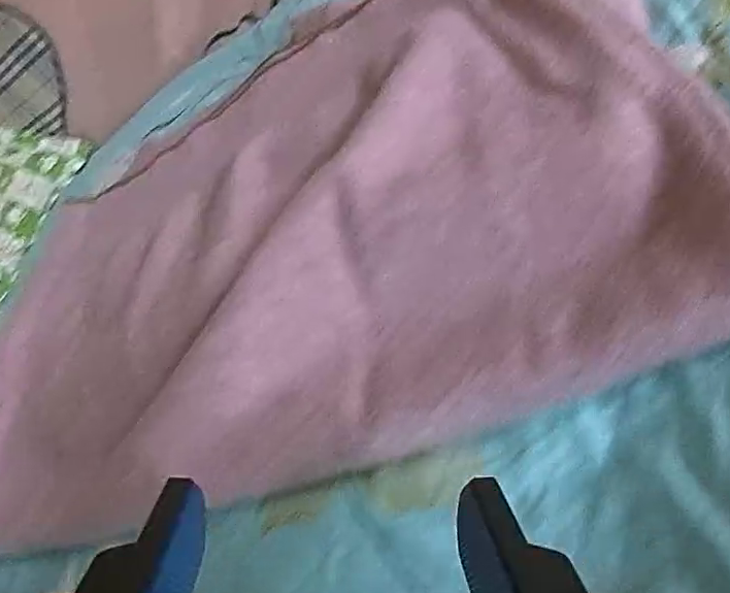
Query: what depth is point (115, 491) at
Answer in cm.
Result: About 25.0cm.
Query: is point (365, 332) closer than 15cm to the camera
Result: No.
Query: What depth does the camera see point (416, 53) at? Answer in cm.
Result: Close to 29.7cm.
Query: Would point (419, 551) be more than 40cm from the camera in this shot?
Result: No.
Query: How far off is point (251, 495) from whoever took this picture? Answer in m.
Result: Looks like 0.223m.
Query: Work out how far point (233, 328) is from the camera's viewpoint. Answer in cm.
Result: It's about 25.2cm away.
